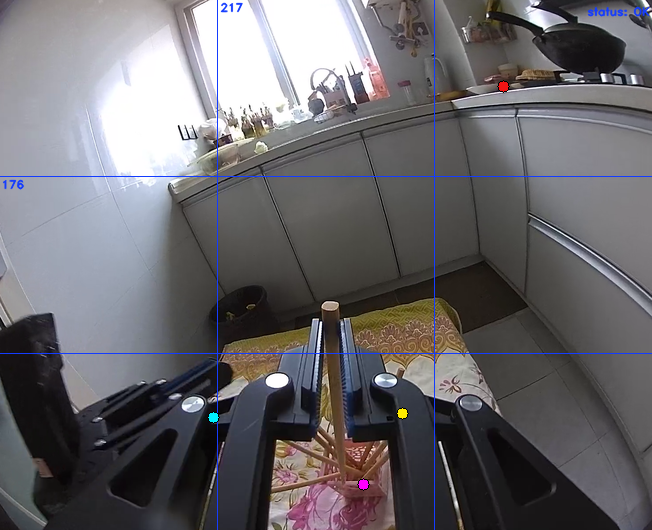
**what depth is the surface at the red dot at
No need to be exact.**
30 inches.

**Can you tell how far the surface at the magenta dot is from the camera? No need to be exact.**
10 inches.

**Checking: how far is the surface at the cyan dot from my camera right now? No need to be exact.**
3 inches.

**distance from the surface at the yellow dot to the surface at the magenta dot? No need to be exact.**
12 inches.

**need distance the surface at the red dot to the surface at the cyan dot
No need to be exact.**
51 inches.

